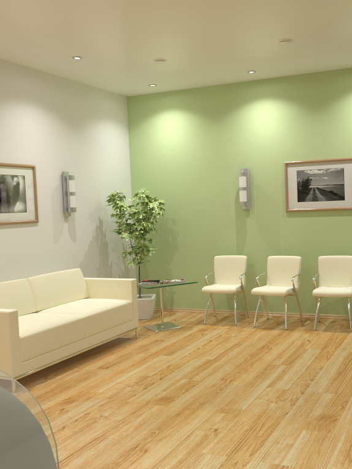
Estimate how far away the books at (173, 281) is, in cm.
725.3
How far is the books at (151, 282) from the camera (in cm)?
719.0
